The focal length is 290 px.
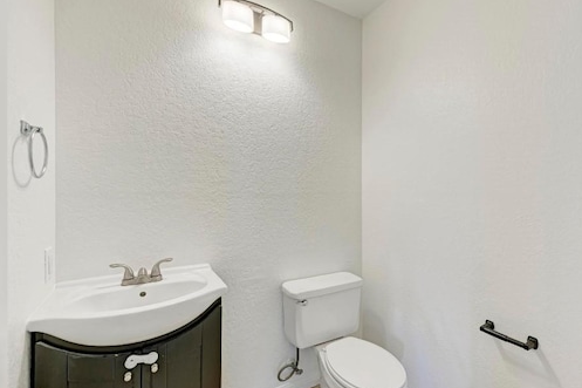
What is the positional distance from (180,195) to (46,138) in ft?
1.83

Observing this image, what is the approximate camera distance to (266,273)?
1705 millimetres

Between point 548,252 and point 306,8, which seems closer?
point 548,252

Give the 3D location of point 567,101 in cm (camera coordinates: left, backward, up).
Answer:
(-105, -108, 35)

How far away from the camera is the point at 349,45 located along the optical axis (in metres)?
2.00

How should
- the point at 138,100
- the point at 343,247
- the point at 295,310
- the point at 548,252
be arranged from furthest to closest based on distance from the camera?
the point at 343,247
the point at 295,310
the point at 138,100
the point at 548,252

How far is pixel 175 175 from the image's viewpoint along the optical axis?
146 cm

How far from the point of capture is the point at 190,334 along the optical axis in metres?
1.19

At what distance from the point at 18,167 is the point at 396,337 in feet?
6.51

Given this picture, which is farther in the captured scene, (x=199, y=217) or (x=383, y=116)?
(x=383, y=116)

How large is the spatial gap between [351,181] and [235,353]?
4.15 feet

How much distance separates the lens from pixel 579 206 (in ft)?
3.48

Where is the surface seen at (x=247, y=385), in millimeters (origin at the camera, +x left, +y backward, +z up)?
(241, -1678, -1067)

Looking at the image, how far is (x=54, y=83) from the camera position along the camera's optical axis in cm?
121

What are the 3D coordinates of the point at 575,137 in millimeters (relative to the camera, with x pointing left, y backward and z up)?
(-1057, -1061, 210)

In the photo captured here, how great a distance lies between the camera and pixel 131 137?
1.37m

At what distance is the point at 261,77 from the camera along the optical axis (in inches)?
65.3

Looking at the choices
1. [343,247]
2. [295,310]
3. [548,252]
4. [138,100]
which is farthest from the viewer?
[343,247]

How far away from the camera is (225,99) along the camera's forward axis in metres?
1.56

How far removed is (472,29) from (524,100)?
449mm

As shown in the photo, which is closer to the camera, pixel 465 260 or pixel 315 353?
pixel 465 260

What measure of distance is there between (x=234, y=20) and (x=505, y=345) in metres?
1.98

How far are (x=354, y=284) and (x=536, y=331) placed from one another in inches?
34.1
